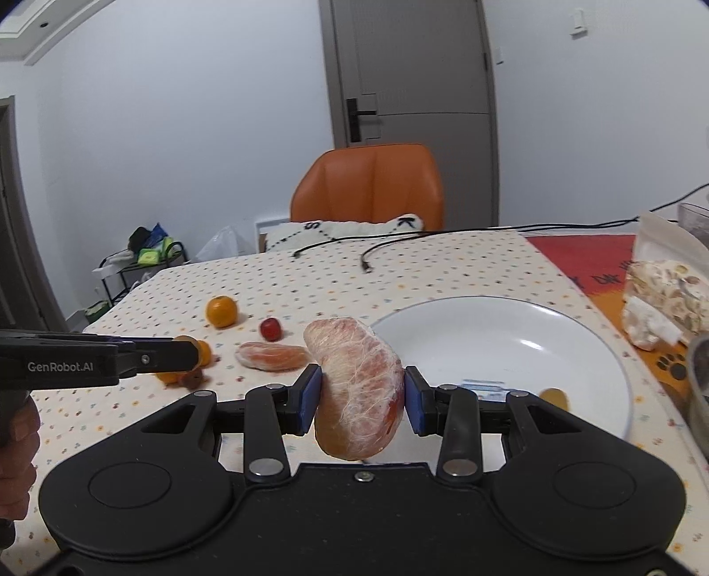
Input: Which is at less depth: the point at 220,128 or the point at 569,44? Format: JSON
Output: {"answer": "point at 569,44"}
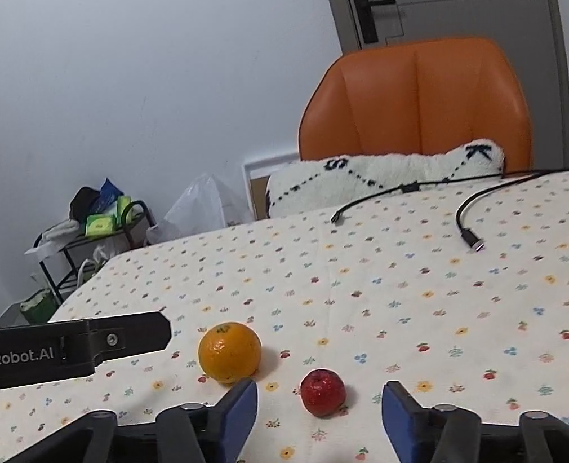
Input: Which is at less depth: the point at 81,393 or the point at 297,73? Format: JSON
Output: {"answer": "point at 81,393"}
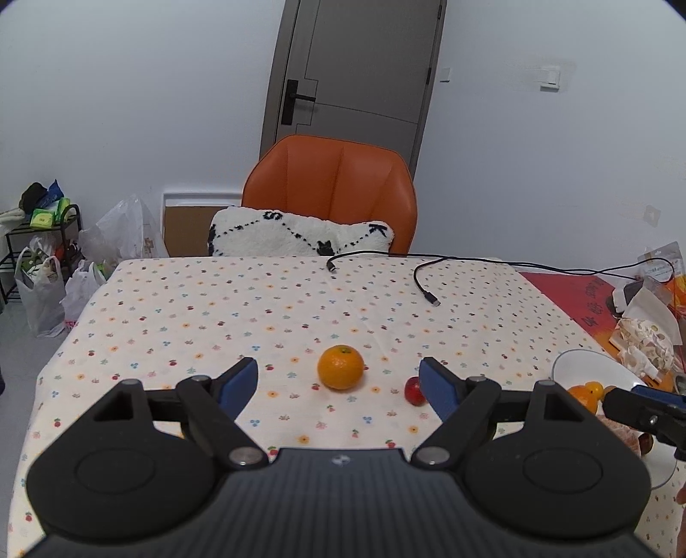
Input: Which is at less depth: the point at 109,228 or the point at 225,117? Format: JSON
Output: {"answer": "point at 109,228"}
